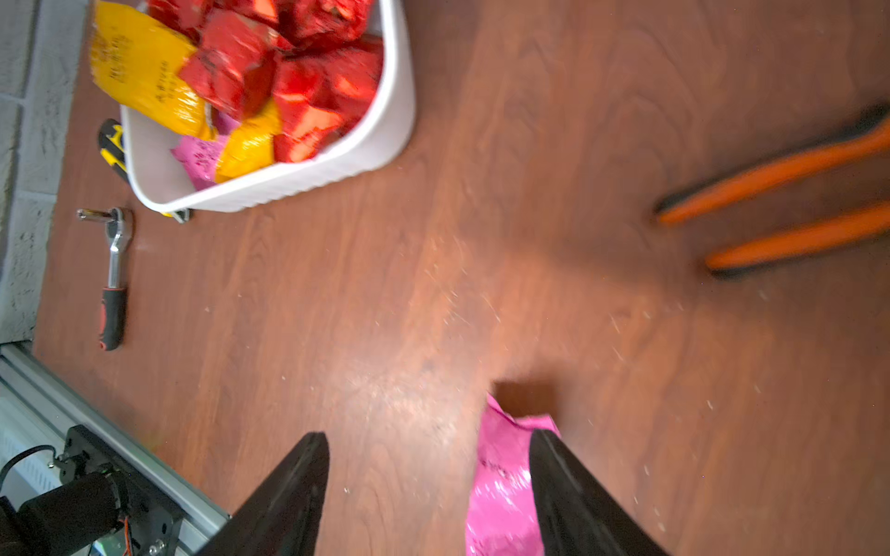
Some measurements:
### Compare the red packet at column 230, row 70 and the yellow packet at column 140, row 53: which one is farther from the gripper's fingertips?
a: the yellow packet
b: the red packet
a

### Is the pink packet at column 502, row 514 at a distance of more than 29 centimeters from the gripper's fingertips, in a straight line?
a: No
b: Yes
a

